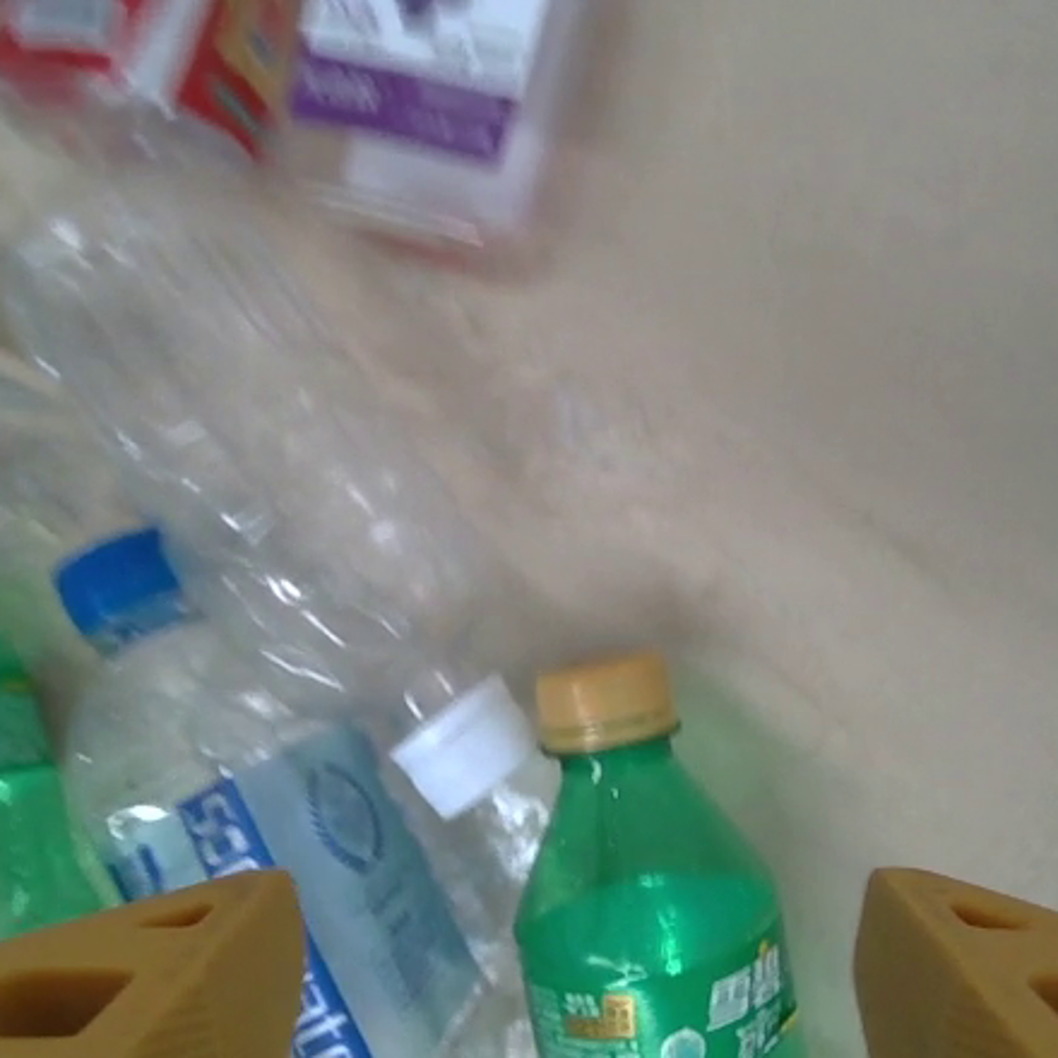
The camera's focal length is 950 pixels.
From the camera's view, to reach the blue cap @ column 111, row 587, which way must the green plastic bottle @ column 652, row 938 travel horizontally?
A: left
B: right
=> A
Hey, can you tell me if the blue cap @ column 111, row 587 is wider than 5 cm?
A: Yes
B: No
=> B
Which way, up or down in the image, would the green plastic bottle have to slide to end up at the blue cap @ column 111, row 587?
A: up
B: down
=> A
